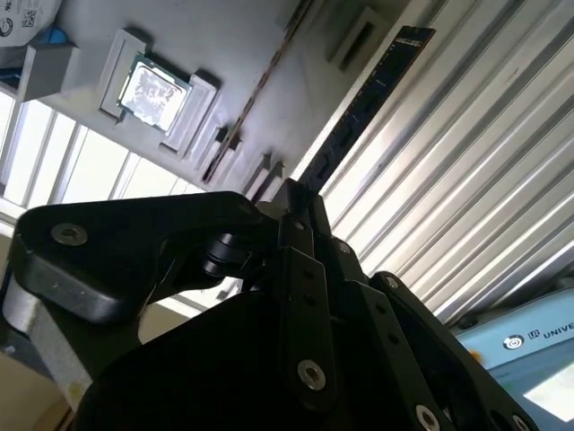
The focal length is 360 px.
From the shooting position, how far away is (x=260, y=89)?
22.7cm

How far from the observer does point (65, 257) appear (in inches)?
2.63

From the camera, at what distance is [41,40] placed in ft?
0.654

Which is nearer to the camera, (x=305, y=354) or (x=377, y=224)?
(x=305, y=354)

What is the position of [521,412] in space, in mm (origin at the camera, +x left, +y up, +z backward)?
(-53, -44, -79)

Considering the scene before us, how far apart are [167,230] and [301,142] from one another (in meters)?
0.171

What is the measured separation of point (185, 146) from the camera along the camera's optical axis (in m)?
0.239

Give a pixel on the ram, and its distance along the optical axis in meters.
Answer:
(363, 108), 0.139 meters

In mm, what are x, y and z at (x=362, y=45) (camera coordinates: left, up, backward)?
(-45, 99, -207)

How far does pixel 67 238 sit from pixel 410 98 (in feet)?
0.749

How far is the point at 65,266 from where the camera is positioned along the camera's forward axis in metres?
0.065

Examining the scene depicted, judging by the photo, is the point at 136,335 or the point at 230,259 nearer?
the point at 136,335

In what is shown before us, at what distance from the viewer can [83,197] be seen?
0.276 meters

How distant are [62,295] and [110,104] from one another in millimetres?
195

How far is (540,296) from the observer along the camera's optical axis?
29.8cm

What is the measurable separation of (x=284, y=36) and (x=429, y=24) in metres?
0.091

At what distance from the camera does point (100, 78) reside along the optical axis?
0.714 feet

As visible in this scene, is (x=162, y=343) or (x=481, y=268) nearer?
(x=162, y=343)
